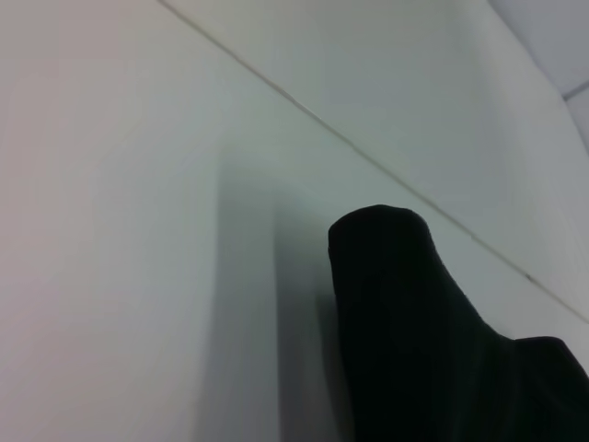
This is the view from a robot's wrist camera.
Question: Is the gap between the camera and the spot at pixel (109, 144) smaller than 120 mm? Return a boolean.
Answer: False

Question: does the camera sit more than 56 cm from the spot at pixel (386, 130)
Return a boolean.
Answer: False

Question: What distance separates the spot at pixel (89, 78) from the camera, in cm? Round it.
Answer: 21 cm.

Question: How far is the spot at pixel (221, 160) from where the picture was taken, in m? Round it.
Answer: 0.24 m.

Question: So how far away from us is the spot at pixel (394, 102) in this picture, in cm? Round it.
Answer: 42 cm.

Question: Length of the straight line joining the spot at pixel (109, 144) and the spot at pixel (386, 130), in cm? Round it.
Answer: 23 cm.

